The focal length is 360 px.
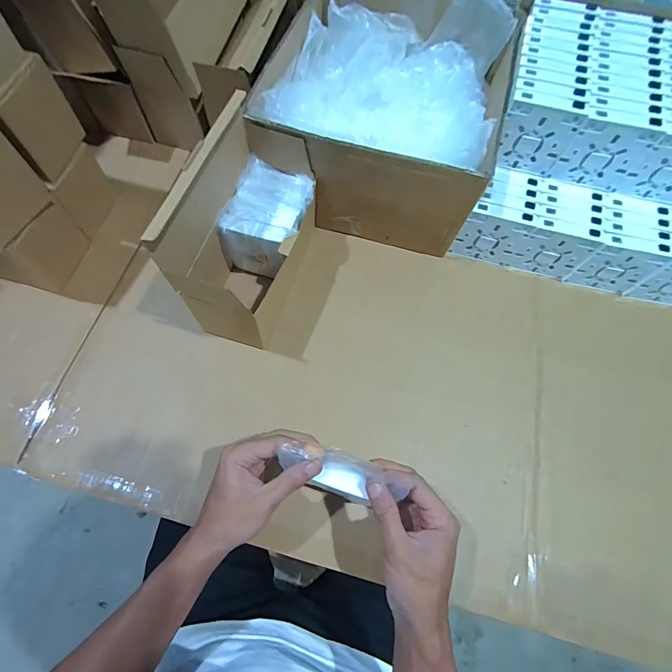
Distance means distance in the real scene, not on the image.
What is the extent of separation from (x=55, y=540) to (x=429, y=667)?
46.45 inches

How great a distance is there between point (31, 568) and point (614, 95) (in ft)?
5.272

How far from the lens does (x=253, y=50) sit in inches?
19.66

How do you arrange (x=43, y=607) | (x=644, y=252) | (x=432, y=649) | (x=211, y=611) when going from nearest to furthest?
(x=432, y=649) < (x=211, y=611) < (x=644, y=252) < (x=43, y=607)

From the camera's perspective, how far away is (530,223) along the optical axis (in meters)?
0.491

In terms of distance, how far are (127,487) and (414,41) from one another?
74.9cm

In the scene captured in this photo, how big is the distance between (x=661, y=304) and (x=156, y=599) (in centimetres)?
72.9

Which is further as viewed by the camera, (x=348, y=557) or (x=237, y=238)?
(x=237, y=238)

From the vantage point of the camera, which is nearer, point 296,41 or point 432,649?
point 432,649

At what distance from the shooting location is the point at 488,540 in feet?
1.319

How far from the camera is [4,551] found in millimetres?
938

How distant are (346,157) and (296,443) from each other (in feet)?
1.112

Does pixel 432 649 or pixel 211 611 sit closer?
pixel 432 649

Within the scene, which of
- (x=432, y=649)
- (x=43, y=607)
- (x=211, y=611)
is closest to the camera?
(x=432, y=649)

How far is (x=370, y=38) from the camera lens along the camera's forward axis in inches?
20.95

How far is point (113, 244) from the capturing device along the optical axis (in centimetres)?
55.2

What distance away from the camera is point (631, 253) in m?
0.492

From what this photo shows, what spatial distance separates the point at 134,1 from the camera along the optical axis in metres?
0.425

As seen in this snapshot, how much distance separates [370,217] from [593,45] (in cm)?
34.5

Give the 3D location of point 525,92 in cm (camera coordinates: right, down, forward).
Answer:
(22.0, -28.4, 45.1)

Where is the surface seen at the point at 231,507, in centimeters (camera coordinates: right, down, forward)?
(-9.3, 15.3, 30.1)

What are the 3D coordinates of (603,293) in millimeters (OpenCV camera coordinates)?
(390, -59, 553)

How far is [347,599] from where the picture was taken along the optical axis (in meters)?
0.446
